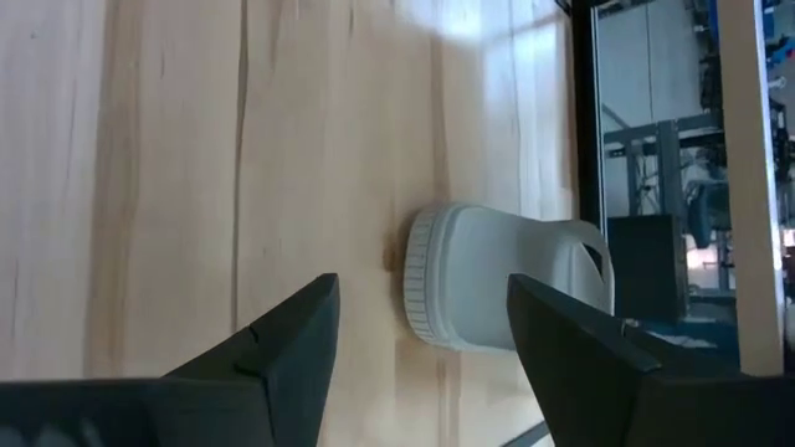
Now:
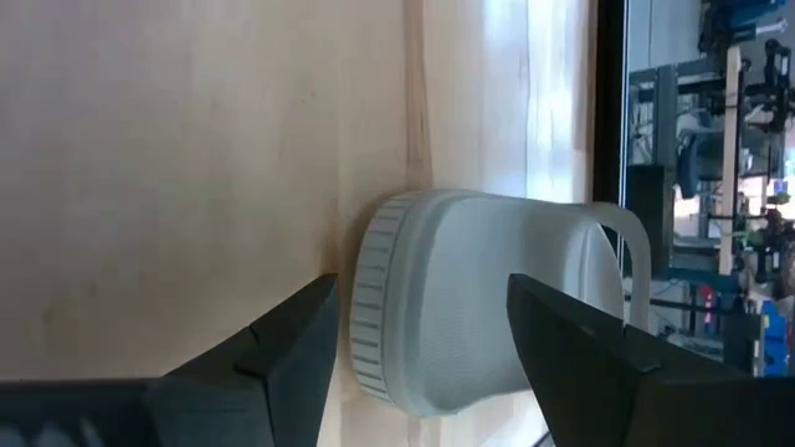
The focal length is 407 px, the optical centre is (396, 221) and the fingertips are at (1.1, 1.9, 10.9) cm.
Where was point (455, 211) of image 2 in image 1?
[464, 217]
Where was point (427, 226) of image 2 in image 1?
[447, 228]
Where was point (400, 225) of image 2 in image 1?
[431, 229]
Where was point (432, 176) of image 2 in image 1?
[450, 196]
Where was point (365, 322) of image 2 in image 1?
[414, 293]
